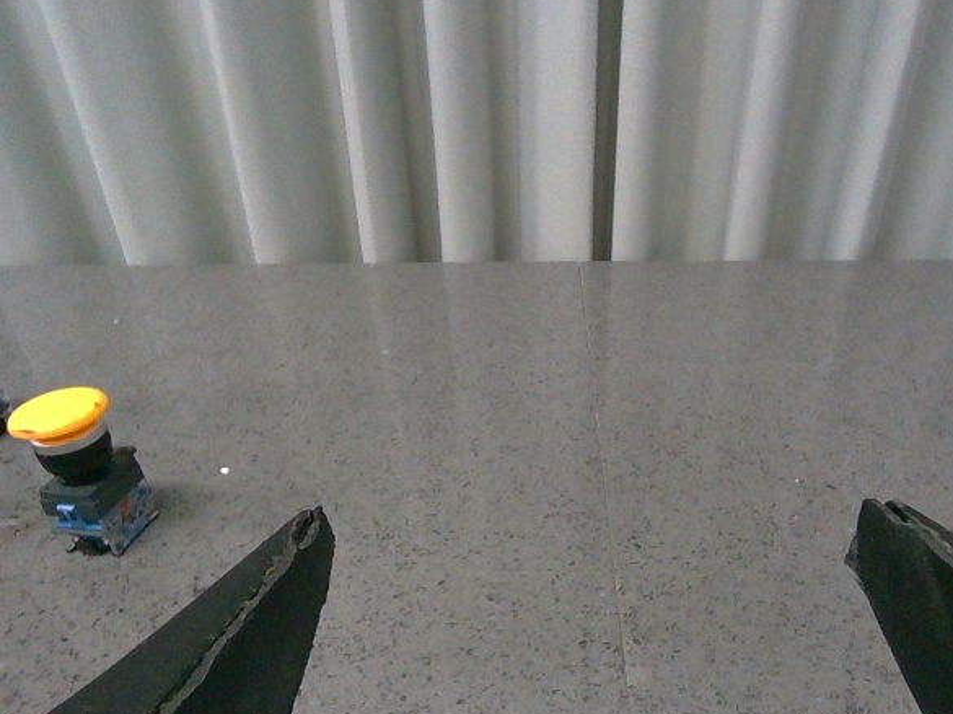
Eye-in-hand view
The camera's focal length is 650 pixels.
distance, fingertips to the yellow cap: 283 millimetres
